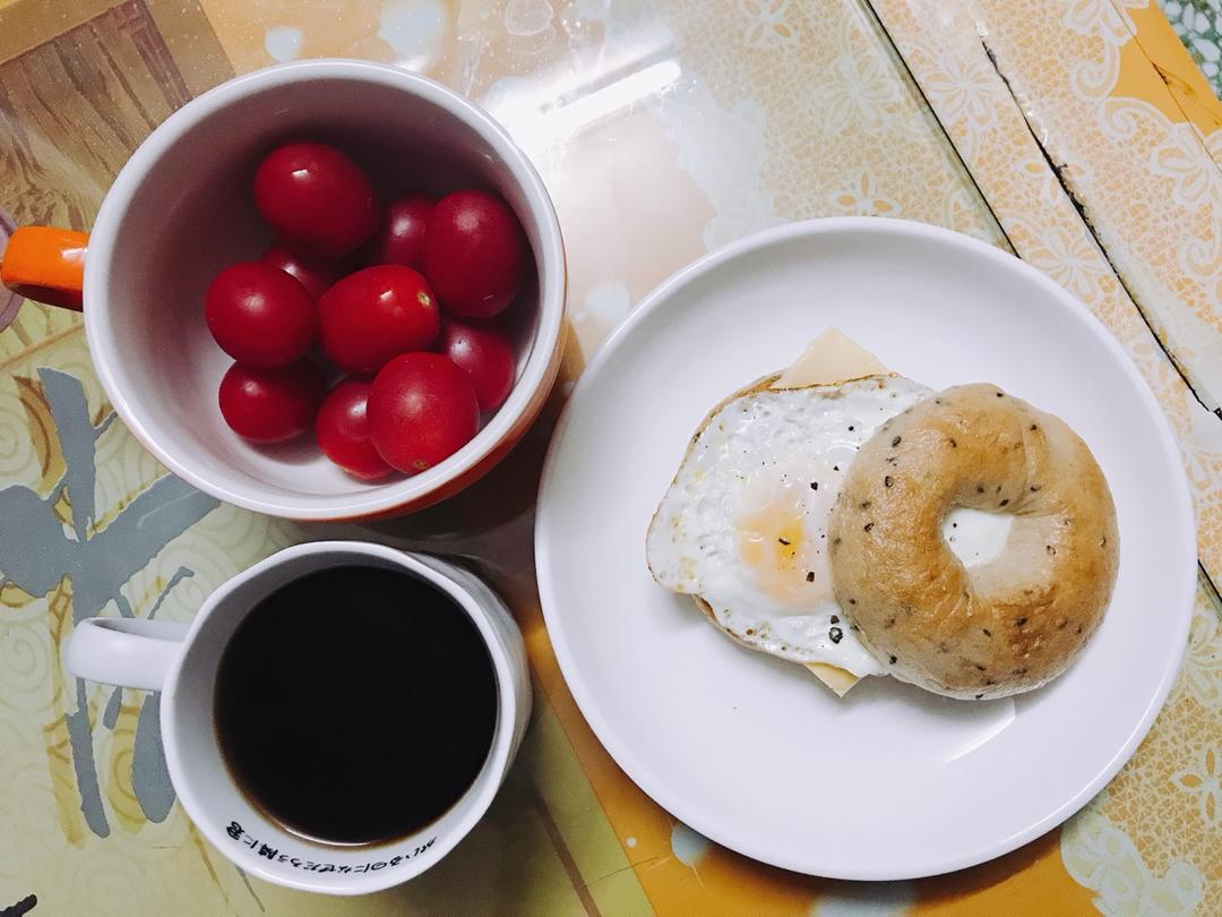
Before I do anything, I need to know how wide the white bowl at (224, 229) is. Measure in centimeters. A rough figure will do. 13 centimeters
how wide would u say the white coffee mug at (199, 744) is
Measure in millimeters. 98 millimeters
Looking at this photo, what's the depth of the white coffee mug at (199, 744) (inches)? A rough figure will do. 16 inches
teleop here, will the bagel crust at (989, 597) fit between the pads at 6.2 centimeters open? no
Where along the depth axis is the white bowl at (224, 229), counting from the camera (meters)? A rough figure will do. 0.41 meters
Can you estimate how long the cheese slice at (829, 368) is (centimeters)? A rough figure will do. 12 centimeters
